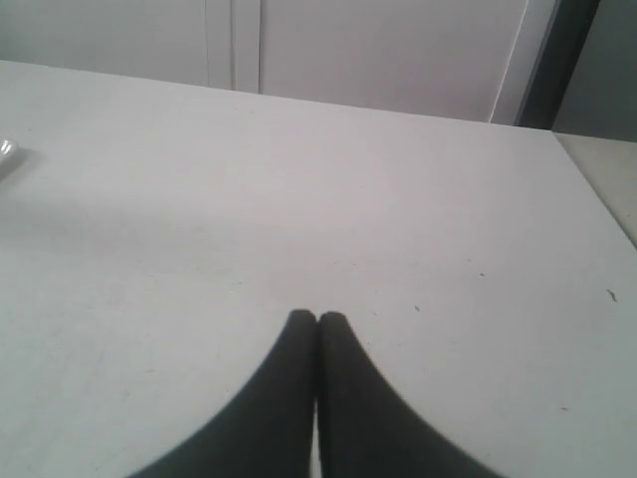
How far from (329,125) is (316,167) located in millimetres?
118

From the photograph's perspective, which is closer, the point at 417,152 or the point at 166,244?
the point at 166,244

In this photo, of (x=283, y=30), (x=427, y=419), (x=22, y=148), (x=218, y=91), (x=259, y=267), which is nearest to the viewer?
(x=427, y=419)

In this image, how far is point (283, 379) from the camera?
0.08 m

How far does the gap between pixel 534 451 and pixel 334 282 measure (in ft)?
0.57

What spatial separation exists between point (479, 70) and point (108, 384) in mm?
743

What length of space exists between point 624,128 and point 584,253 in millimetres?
554

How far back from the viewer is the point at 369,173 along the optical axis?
541 millimetres

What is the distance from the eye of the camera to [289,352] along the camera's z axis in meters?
0.09

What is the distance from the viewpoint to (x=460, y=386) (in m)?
0.31

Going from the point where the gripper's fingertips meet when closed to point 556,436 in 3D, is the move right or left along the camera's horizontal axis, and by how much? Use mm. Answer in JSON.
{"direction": "right", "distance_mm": 141}

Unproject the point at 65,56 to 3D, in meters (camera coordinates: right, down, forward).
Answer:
(-0.452, -0.289, 0.888)

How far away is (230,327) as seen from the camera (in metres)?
0.34

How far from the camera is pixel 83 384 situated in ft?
0.97

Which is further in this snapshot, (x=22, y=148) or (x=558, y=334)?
(x=22, y=148)

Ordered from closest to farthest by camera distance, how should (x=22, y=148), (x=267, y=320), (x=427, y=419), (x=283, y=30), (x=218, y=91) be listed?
(x=427, y=419) < (x=267, y=320) < (x=22, y=148) < (x=218, y=91) < (x=283, y=30)

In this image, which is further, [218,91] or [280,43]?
[280,43]

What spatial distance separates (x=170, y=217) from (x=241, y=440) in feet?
1.32

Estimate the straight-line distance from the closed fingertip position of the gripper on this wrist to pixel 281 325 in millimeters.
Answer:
233

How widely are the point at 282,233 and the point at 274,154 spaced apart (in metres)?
0.15

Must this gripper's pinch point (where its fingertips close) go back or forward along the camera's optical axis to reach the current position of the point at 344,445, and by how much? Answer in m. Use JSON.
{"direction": "back", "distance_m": 0.053}

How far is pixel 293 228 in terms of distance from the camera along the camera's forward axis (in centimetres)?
44.5

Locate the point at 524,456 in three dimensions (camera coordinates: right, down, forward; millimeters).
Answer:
(116, 134, 278)

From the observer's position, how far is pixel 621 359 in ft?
1.12

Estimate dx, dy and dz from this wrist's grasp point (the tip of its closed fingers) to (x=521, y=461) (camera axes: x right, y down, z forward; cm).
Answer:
(11.4, 10.4, 15.5)

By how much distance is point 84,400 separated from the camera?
288 millimetres

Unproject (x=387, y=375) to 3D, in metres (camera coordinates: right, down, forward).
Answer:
(0.045, 0.102, 0.316)
